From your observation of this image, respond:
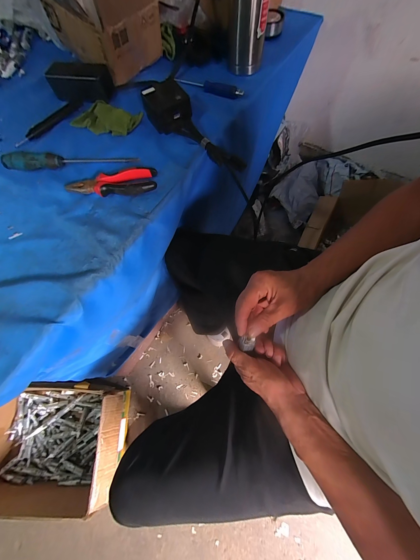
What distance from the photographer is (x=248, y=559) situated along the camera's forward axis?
2.174ft

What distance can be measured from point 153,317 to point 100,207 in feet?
1.414

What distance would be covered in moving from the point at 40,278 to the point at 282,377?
0.381 meters

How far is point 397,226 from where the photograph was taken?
29.5 centimetres

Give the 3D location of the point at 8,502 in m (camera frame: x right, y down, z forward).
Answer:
(-0.560, 0.618, 0.615)

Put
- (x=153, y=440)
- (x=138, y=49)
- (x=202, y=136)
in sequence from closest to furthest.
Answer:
(x=153, y=440), (x=202, y=136), (x=138, y=49)

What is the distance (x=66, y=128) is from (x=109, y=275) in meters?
0.365

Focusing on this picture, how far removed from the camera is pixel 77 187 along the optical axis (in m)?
0.389

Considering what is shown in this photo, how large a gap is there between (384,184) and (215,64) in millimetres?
640

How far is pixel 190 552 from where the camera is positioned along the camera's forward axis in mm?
675

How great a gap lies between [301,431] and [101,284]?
0.341 meters

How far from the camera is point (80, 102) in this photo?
0.498 m

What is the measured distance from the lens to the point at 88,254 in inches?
13.87

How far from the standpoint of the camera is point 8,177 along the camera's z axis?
430mm

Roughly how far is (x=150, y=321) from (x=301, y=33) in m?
0.893

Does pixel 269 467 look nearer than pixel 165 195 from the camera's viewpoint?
Yes

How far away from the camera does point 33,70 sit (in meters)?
0.565

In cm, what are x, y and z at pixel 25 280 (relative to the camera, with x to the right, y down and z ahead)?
(-27.7, 0.1, 33.4)

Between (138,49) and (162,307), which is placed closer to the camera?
(138,49)

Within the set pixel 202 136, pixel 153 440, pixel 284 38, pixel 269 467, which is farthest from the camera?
pixel 284 38

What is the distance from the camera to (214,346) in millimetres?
899

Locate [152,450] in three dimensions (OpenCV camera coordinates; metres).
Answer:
(-0.096, 0.284, 0.371)
